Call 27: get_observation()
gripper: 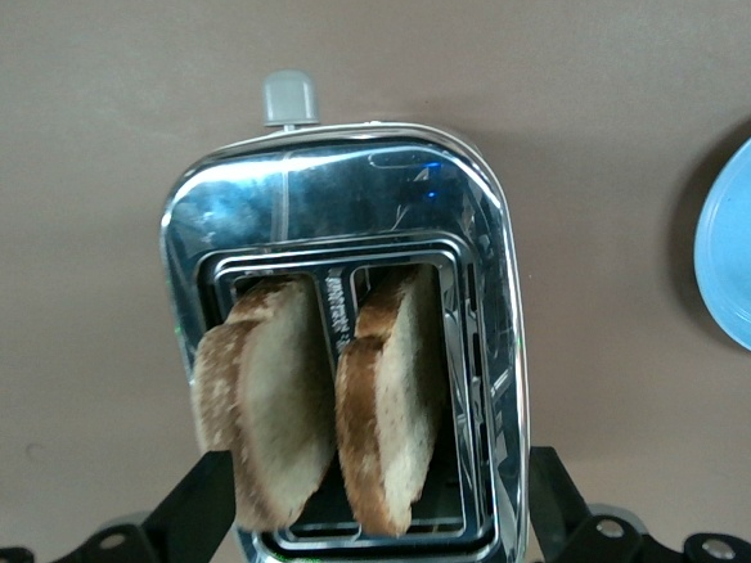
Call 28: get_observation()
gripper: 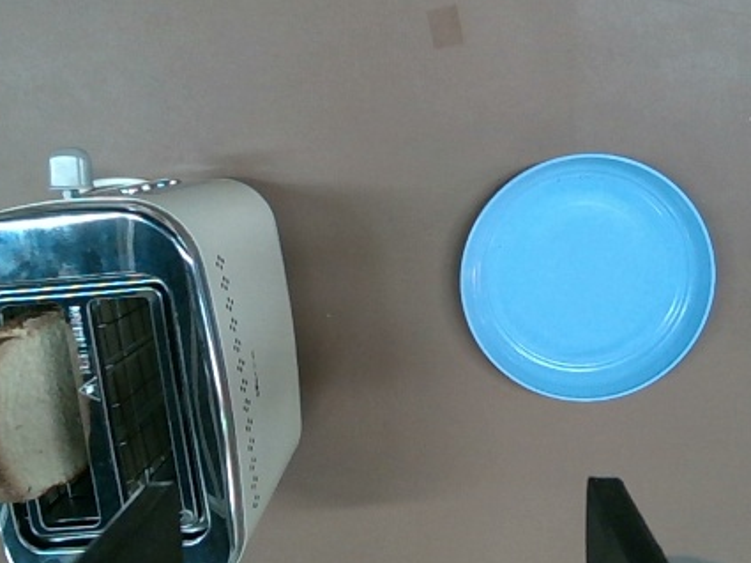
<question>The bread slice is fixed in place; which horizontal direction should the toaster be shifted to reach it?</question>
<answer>left</answer>
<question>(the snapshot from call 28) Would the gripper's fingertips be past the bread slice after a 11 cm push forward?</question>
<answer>No</answer>
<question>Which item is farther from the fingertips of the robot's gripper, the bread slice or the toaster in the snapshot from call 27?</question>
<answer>toaster</answer>
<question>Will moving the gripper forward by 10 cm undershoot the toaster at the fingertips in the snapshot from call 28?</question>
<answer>Yes</answer>
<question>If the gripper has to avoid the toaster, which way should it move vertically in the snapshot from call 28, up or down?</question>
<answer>down</answer>
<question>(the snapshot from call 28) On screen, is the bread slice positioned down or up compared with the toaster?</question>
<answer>down</answer>
